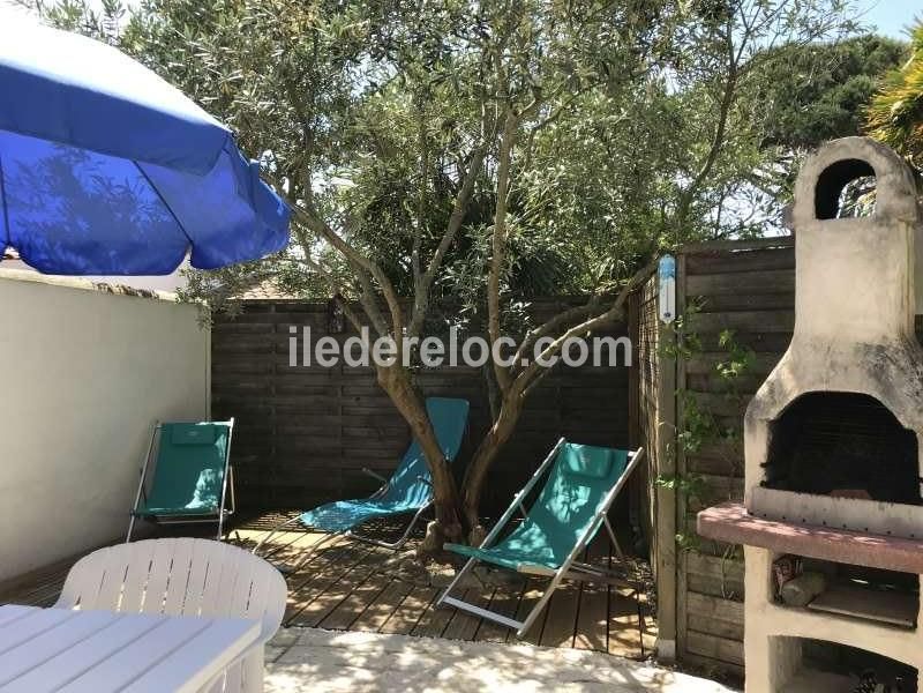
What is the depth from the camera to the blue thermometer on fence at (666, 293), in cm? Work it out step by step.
Opposite edges: (667, 254), (667, 323)
True size parallel to the image plane ≈ 35.2 cm
Size in pixels = 323 - 254 = 69 px
Focal length ≈ 730 px
Distance from the camera = focal length · true size / size in pixels = 730 · 35.2 / 69 = 372.4 cm
